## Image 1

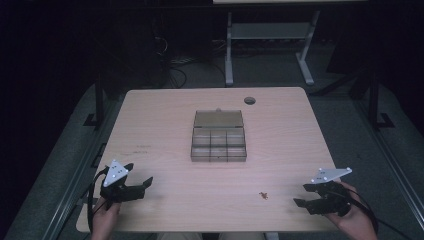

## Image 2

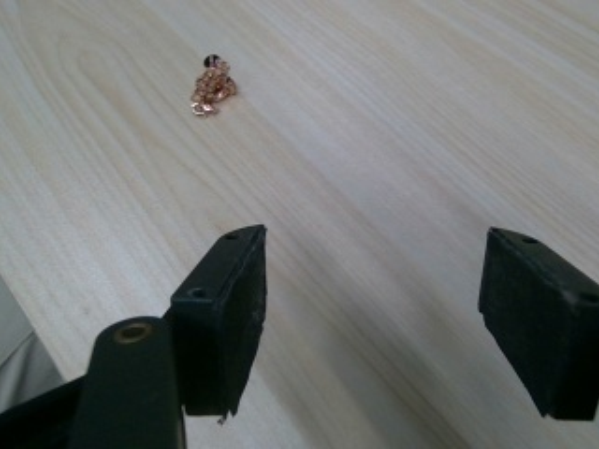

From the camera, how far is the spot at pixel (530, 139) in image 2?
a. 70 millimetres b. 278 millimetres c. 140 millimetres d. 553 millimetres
c.
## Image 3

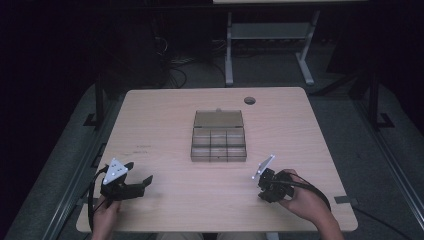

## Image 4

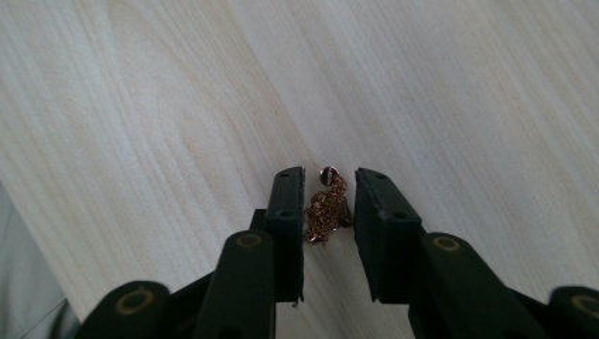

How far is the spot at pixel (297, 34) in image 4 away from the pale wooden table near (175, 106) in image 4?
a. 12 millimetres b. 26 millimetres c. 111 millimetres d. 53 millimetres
d.
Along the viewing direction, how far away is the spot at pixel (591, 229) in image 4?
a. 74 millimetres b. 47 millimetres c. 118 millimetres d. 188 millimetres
c.
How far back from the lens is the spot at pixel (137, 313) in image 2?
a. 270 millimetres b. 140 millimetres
b.
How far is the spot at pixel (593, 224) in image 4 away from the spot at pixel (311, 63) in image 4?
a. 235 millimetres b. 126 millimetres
b.
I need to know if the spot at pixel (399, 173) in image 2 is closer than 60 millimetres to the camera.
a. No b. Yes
a.
